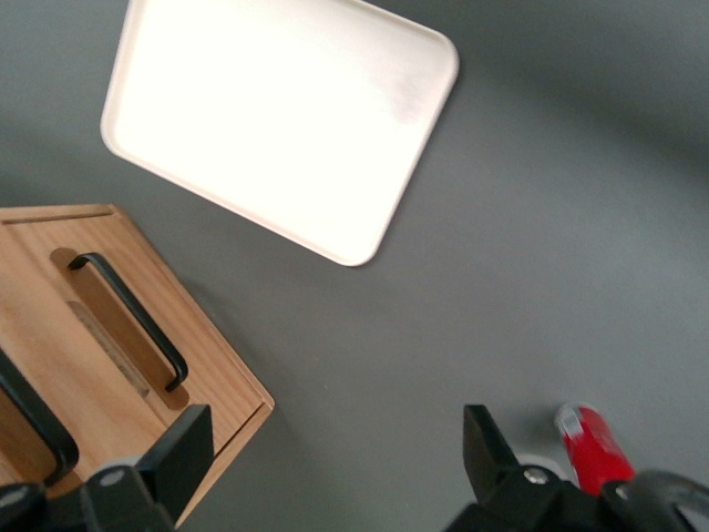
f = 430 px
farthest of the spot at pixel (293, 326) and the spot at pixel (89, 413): the spot at pixel (293, 326)
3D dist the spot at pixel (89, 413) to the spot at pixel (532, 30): 54.6 centimeters
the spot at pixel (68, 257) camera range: 44.6 centimeters
